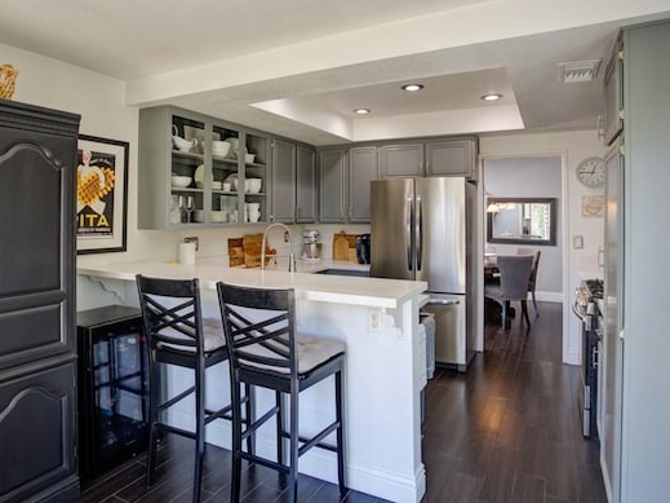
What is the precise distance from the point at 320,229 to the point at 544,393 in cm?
303

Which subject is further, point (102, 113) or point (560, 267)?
point (560, 267)

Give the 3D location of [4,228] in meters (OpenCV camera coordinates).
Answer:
(-1.47, -0.10, 2.09)

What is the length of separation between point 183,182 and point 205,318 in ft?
3.87

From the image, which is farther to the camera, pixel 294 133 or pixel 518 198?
pixel 518 198

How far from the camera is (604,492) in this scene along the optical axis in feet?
8.31

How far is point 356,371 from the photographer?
2.54 meters

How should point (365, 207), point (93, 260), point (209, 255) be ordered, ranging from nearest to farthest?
point (93, 260) → point (209, 255) → point (365, 207)

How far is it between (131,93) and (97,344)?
1.78 metres

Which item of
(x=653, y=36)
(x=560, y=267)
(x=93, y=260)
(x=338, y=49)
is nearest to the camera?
(x=653, y=36)

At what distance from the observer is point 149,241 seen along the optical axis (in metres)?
3.67

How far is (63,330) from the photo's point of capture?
2.37 m

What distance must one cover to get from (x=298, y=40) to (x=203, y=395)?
1.98 metres

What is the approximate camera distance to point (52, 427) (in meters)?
2.31

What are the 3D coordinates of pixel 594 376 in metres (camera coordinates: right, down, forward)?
(1.61, 0.78, 3.06)

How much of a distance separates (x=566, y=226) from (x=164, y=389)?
391 centimetres

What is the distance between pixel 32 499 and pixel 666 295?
117 inches

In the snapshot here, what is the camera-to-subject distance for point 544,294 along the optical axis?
28.1 ft

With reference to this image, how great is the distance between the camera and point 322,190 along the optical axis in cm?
548

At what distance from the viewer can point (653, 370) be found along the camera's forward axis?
2.03 meters

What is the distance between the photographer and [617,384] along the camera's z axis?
2181mm

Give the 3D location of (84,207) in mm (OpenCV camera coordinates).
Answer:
(-1641, -287, 3105)
